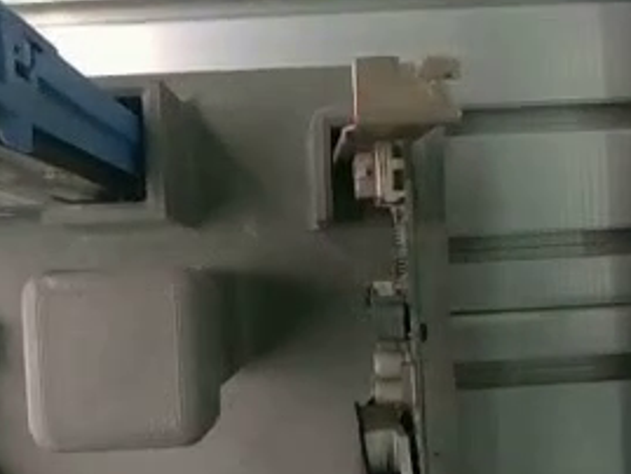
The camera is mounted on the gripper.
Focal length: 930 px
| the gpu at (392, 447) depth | 0.21 metres. |
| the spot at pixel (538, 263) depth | 0.29 metres. |
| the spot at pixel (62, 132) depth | 0.19 metres. |
